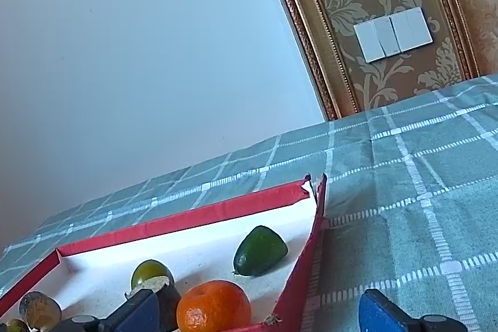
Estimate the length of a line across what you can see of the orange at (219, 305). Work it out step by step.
Actual size ~ 4.4 cm
Edge pixels: (176, 316), (247, 298)
Apparent size = sqrt((247 - 176)**2 + (316 - 298)**2) = 73 px
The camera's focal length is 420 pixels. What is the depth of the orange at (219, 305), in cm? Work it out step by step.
Depth = focal length * actual size / apparent size = 420 * 4.4 / 73 = 25.3 cm
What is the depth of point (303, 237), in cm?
33.6
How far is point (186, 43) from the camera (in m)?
0.896
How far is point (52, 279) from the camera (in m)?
0.436
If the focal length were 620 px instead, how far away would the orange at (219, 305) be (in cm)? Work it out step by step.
Depth = focal length * actual size / apparent size = 620 * 4.4 / 73 = 37.4 cm
